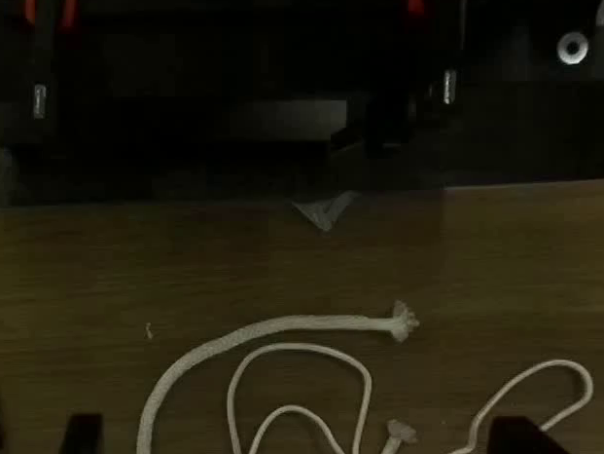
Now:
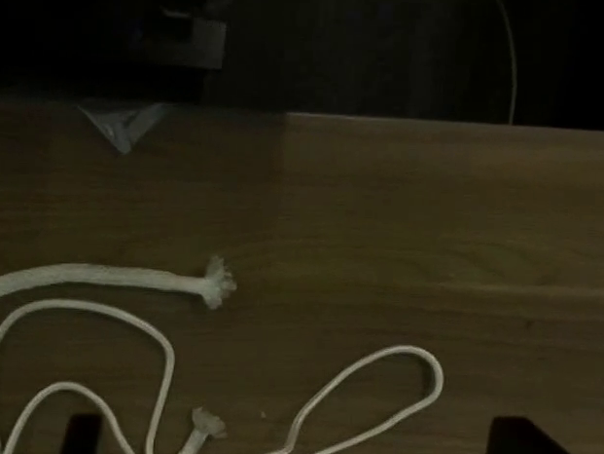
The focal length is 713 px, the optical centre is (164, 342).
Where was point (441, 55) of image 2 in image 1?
[541, 100]
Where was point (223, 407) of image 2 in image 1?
[413, 418]
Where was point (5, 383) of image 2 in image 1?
[245, 409]
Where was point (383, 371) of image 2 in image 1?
[541, 381]
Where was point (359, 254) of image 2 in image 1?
[513, 290]
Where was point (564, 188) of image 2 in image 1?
out of view
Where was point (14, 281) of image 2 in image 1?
[249, 332]
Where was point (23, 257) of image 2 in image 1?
[254, 314]
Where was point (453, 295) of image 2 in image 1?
[595, 316]
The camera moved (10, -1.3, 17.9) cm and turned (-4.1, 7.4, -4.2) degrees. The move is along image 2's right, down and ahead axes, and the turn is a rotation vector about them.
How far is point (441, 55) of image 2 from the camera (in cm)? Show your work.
Match in image 1: (541, 100)
Lens distortion: small
With the camera's turn undone = (541, 100) rotated by (4.1, -7.4, 4.2) degrees = (455, 82)
Disparity in y = 82 − 55 = 27 px
Pixels from centre = 82 − 342 = -260 px
Depth = (focal length × move down − pixels from centre × move ahead) / disparity = (713 × (-1.3) − (-260) × 17.9) / 27 = (-926.9 − (-4654)) / 27 = 3727.1 / 27 = 138.0 cm
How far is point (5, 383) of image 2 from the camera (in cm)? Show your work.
Match in image 1: (245, 409)
Lens distortion: small
With the camera's turn undone = (245, 409) rotated by (4.1, -7.4, 4.2) degrees = (149, 360)
Disparity in x = 149 − 5 = 144 px
Pixels from centre = 149 − 164 = -15 px
Depth = (focal length × move right − pixels from centre × move ahead) / disparity = (713 × 10 − (-15) × 17.9) / 144 = (7130 − (-268.5)) / 144 = 7398.5 / 144 = 51.4 cm
